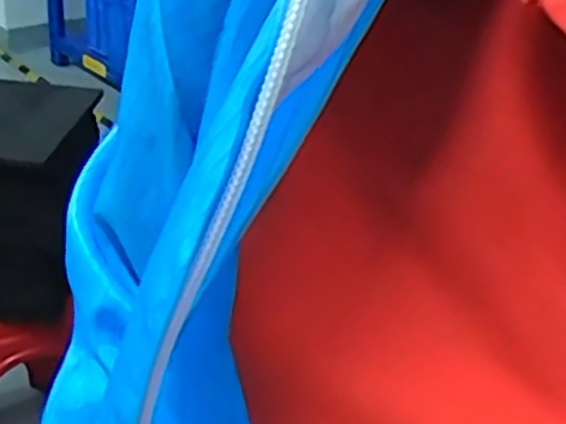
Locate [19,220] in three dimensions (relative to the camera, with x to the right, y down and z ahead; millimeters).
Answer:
(-338, 11, 1014)

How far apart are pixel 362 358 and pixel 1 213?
90.2 cm

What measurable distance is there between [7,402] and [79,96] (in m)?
0.643

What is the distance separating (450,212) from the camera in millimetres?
163

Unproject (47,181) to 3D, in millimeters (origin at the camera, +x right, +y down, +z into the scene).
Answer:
(-300, -38, 1008)

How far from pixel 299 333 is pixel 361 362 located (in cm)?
1.5

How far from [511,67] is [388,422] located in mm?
75

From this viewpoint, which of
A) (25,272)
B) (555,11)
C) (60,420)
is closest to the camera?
(555,11)

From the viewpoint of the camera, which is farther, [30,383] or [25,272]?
[30,383]

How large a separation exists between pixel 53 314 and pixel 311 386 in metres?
1.028

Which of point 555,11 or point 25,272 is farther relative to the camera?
point 25,272

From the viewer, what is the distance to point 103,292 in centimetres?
27.8

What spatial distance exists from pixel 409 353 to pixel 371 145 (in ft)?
0.144

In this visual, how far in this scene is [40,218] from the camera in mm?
1025

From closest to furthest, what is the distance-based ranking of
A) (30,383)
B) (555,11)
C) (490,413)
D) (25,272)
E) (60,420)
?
(555,11) → (490,413) → (60,420) → (25,272) → (30,383)

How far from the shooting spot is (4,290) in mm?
1066

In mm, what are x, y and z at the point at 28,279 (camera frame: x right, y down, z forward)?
(-349, 92, 1079)

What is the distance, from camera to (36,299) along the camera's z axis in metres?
1.109

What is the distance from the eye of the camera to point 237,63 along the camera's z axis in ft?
0.659

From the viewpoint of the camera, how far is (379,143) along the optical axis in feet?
0.561

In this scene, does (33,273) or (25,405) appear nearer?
(33,273)

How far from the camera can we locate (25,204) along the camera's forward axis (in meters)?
1.003

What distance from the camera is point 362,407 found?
6.68 inches
